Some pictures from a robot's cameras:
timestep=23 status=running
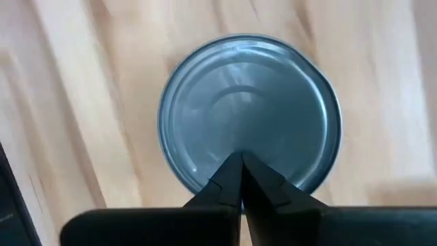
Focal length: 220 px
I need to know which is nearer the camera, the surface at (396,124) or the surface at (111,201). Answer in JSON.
{"estimate": "surface at (396,124)"}
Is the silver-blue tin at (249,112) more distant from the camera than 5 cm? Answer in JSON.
{"estimate": true}
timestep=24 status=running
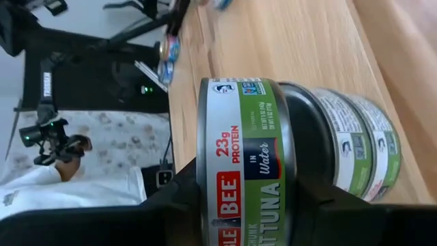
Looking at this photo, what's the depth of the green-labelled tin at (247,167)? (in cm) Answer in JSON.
{"estimate_cm": 7.2}
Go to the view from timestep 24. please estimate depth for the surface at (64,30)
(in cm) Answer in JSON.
{"estimate_cm": 277.0}
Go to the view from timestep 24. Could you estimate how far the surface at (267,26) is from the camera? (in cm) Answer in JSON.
{"estimate_cm": 24.7}
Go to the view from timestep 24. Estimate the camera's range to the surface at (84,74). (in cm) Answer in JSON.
{"estimate_cm": 236.1}
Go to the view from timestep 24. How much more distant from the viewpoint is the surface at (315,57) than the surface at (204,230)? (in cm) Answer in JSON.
{"estimate_cm": 11.5}
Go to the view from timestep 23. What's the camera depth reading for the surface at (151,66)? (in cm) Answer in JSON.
{"estimate_cm": 12.1}
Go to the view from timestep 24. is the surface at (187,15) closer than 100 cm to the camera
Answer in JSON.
{"estimate": true}
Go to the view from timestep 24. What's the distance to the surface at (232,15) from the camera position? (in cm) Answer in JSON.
{"estimate_cm": 31.7}
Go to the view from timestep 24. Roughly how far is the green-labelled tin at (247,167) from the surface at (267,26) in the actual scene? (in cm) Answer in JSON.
{"estimate_cm": 21.7}
